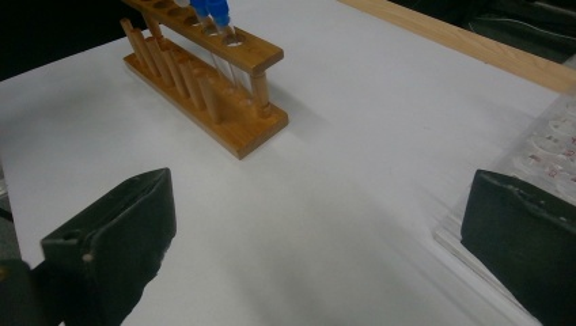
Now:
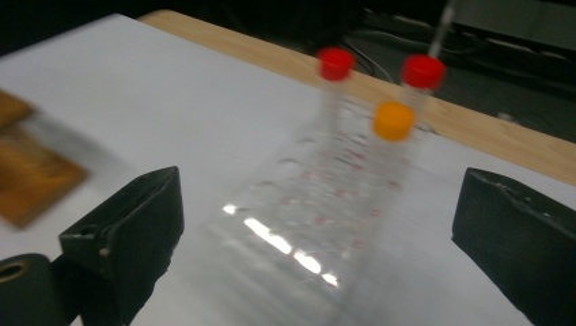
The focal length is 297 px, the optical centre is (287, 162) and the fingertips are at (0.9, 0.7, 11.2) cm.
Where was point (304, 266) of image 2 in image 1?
out of view
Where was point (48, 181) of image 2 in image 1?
[260, 120]
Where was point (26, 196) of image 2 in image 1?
[247, 130]
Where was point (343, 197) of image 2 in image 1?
out of view
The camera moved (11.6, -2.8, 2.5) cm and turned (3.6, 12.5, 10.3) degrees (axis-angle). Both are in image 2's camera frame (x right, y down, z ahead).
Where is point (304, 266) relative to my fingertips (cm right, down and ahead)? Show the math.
Same point in image 1: out of view, so can't triangulate
Depth ~ 14.9 cm
Right of the camera = (x - centre x) * depth / focal length = (304 - 287) * 14.9 / 297 = 0.9 cm
Down from the camera = (y - centre y) * depth / focal length = (266 - 162) * 14.9 / 297 = 5.2 cm
Offset = (right, down, depth) - fingertips = (0.9, 5.2, 14.9) - (0.9, 0.7, 11.2) = (0.0, 4.5, 3.7) cm
If I closed now, would that point be between the fingertips? no
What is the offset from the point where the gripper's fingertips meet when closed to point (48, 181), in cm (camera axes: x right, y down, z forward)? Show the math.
Same point in image 1: (260, 120)
Lens distortion: small
Without the rotation = (260, 120) rotated by (-3.6, -12.5, -10.3) degrees = (187, 149)
Parallax in x = 187 - 48 = 139 px
Pixels from centre = 187 - 287 = -100 px
Depth = (focal length * move right - pixels from centre * move ahead) / parallax = (297 * 11.6 - (-100) * 2.5) / 139 = (3445.2 - (-250)) / 139 = 3695.2 / 139 = 26.6 cm
Right of the camera ~ -21.7 cm
Down from the camera ~ 1.7 cm
Offset = (right, down, depth) - fingertips = (-21.7, 1.7, 26.6) - (0.9, 0.7, 11.2) = (-22.6, 1.0, 15.4) cm
If I closed now, would that point be between the fingertips? no
